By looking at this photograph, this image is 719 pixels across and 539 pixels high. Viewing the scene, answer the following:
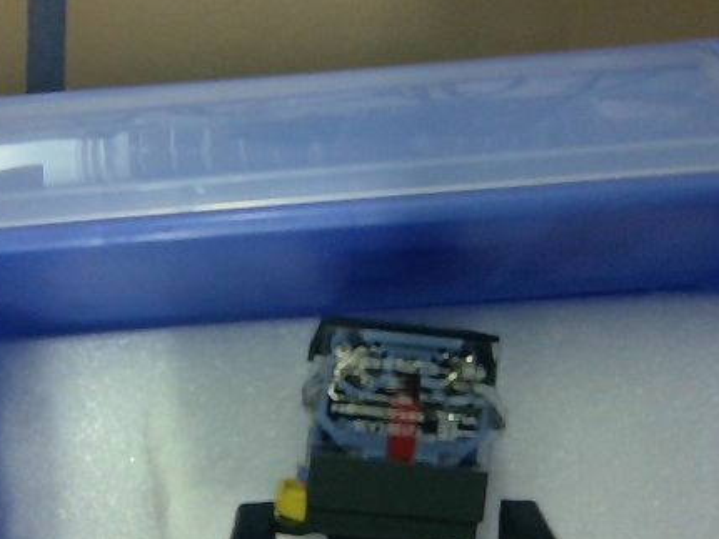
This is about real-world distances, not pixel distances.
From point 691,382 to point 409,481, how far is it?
85 millimetres

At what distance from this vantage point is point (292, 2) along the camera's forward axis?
215 mm

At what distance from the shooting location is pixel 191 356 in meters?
0.20

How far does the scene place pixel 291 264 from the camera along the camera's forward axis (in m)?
0.17

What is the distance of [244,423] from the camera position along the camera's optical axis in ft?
0.66

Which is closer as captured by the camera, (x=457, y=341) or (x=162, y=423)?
(x=457, y=341)

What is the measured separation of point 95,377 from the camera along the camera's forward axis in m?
0.20

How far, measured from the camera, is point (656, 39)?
0.711ft

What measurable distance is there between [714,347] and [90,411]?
0.16 meters

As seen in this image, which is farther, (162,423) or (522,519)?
(162,423)

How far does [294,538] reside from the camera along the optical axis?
18.9cm

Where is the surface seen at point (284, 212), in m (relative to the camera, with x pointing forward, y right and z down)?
(0.155, -0.015, -0.011)

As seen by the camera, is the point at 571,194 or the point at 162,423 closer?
the point at 571,194

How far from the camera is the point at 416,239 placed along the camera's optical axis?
0.541 ft

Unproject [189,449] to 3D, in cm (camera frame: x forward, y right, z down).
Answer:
(20.2, -4.4, 4.7)

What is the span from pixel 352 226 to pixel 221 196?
0.03m

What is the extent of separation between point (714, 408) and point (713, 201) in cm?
6.9

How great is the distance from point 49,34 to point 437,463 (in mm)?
156

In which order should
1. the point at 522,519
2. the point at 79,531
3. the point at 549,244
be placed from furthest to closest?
the point at 79,531
the point at 549,244
the point at 522,519

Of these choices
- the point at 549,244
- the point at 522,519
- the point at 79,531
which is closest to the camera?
the point at 522,519

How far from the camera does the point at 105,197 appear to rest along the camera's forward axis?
0.514 feet

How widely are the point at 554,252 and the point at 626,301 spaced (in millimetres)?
38

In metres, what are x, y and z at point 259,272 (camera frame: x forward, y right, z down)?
(0.175, -0.023, 0.001)
